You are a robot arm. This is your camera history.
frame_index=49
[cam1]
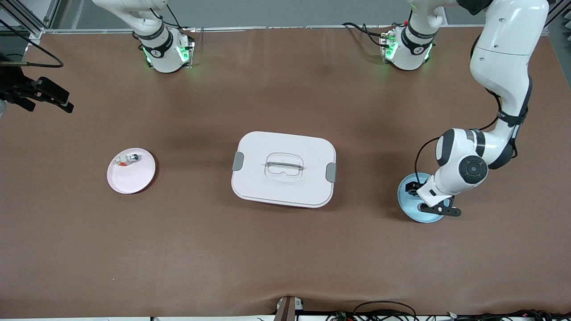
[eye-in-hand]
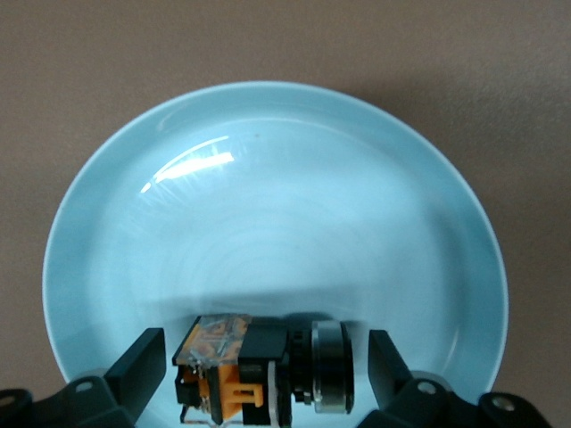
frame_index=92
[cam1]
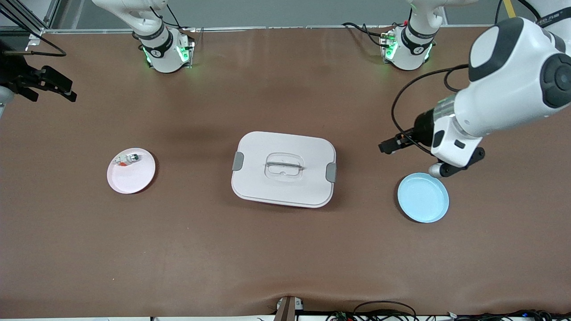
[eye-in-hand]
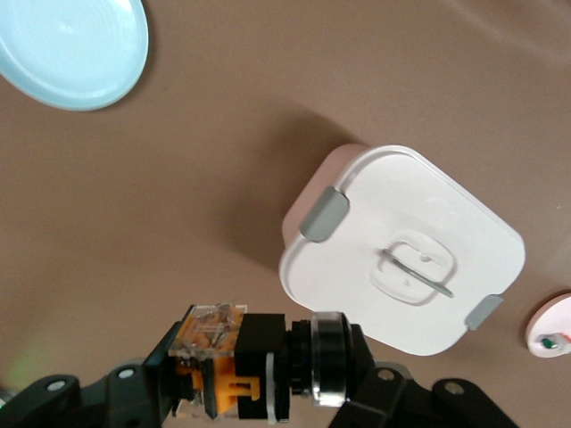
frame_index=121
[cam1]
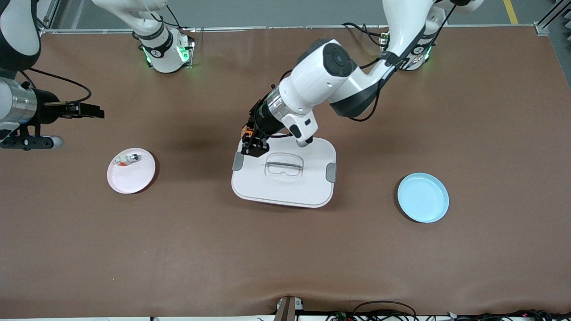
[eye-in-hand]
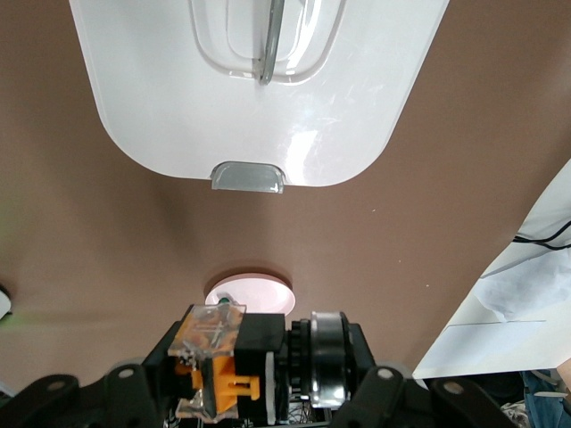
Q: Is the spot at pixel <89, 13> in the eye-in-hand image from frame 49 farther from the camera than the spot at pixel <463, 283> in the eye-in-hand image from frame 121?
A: nope
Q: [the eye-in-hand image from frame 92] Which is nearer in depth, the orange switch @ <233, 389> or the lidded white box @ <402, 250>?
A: the orange switch
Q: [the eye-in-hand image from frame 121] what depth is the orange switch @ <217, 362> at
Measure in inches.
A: 4.7 in
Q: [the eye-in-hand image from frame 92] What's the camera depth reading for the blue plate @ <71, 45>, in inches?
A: 16.2 in
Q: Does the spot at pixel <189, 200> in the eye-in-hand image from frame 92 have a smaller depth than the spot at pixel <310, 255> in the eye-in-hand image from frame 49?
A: nope
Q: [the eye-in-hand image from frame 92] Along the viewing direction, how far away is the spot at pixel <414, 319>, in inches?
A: 19.7 in
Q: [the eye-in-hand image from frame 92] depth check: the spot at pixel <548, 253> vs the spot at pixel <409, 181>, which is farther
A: the spot at pixel <548, 253>
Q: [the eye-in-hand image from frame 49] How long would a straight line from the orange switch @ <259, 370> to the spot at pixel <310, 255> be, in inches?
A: 1.9 in
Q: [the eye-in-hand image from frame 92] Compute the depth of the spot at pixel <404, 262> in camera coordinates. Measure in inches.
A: 17.9 in
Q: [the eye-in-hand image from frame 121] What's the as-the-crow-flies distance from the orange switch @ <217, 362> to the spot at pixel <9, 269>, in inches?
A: 25.8 in
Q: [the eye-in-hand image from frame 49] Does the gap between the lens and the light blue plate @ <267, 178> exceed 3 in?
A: yep
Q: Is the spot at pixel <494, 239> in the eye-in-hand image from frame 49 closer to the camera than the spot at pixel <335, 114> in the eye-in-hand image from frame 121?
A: yep
